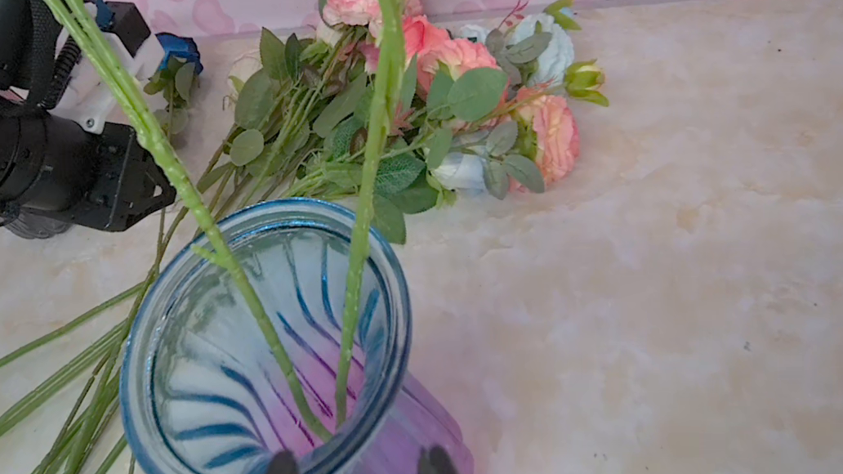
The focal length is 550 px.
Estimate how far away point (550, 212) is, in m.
0.432
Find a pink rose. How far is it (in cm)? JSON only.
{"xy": [547, 114], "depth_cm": 40.7}
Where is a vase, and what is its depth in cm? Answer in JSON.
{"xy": [209, 411], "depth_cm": 19.5}
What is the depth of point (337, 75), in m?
0.535
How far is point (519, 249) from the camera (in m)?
0.419
